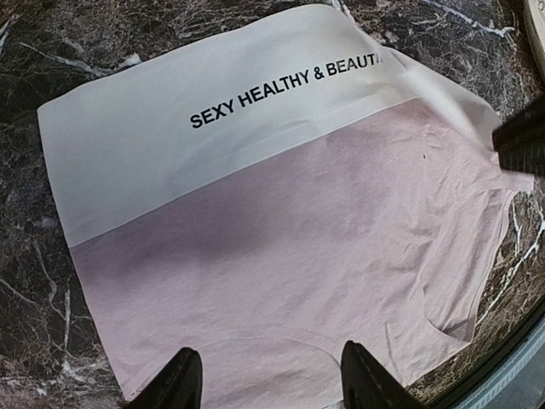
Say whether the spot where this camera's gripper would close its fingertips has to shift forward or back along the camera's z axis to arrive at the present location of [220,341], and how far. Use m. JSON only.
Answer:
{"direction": "forward", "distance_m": 0.068}

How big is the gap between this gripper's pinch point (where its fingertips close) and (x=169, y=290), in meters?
0.080

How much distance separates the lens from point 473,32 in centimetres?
17.3

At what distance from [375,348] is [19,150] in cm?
26.3

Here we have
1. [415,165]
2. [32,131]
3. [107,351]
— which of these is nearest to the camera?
[32,131]

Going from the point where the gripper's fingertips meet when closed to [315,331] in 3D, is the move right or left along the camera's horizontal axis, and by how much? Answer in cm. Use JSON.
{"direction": "right", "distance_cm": 2.9}

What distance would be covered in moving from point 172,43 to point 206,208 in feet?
0.295

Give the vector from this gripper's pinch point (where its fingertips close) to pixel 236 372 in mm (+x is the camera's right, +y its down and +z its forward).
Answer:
(-21, 53, 73)

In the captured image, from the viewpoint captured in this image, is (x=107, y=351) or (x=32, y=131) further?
(x=107, y=351)

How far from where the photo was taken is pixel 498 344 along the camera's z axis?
23.9cm

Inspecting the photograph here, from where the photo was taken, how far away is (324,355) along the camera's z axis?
0.177 metres

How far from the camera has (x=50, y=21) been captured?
0.112 meters

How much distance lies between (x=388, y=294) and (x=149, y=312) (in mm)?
153

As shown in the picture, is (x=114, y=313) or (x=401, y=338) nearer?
(x=114, y=313)

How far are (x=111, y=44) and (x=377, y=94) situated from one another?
154mm

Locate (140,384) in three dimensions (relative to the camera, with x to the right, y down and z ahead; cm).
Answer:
(-8.1, 11.6, 15.3)

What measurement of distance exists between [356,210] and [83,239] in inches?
6.13

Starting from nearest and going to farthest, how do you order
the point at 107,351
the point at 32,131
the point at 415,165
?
the point at 32,131 → the point at 107,351 → the point at 415,165

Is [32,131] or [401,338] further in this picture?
[401,338]

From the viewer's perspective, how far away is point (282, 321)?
6.55 inches

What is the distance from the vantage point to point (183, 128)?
14.0 cm

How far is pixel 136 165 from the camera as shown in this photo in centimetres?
13.7

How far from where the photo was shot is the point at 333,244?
6.56 inches

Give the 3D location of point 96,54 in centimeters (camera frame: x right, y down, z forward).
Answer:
(-9.0, -8.1, 12.3)

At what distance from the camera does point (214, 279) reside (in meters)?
0.154

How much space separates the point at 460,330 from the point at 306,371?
14.9cm

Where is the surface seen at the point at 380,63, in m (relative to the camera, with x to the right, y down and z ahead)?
(0.069, -0.085, 0.151)
